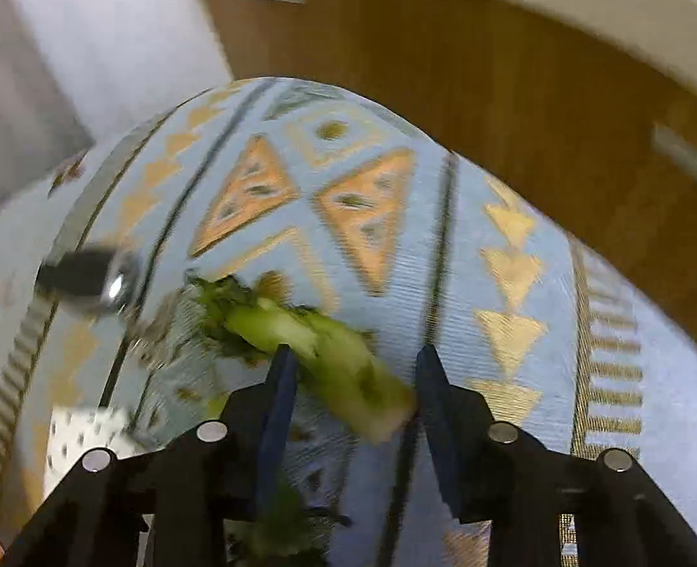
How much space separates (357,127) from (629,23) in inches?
6.51

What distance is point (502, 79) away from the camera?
24.0 cm

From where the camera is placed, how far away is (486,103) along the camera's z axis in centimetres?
27.1

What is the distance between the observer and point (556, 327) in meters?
0.136

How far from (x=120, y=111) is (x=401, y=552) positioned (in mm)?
650

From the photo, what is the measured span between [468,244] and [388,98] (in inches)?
10.24

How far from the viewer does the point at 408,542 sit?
0.110 meters

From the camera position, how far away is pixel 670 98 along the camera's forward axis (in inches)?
5.72

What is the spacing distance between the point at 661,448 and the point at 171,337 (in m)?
0.208

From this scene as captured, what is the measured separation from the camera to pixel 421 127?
1.155ft

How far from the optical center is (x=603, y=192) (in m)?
0.237

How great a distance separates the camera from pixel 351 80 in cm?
38.0

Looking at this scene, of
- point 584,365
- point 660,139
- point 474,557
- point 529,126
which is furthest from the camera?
point 529,126

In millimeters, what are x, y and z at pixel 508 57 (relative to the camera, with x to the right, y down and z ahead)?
(109, -153, 221)

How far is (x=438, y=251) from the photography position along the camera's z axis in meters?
0.157

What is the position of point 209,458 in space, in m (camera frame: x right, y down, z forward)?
(-0.028, 0.035, 0.070)

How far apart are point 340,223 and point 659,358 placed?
152 mm

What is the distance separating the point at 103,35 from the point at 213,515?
618 millimetres

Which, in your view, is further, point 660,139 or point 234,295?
point 660,139

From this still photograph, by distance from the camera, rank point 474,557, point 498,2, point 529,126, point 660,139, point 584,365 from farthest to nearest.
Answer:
point 529,126 > point 498,2 > point 660,139 > point 584,365 > point 474,557

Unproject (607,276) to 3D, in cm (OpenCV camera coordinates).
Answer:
(11.3, -0.2, 14.6)
